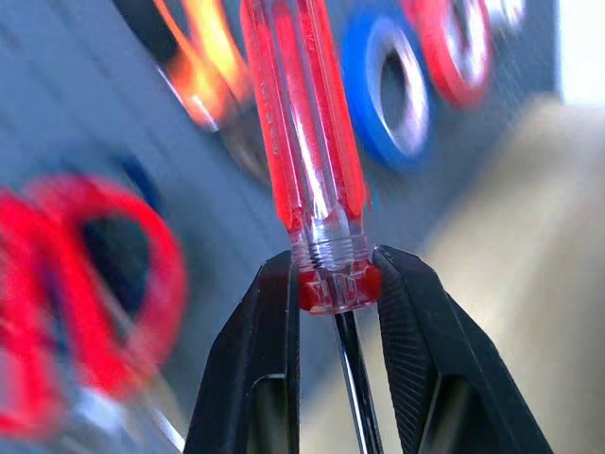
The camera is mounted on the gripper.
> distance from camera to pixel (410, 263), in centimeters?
8.6 cm
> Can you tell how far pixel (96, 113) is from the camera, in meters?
0.201 m
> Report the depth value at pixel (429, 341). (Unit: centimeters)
6.4 cm
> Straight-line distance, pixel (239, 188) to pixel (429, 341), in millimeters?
209 mm
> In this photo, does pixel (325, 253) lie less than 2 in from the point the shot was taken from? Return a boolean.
false
